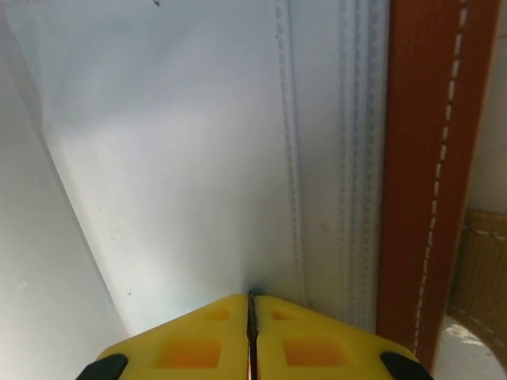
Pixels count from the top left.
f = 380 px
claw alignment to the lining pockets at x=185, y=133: Left: 1.3 cm, up: 4.7 cm
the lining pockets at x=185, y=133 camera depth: 7.2 cm
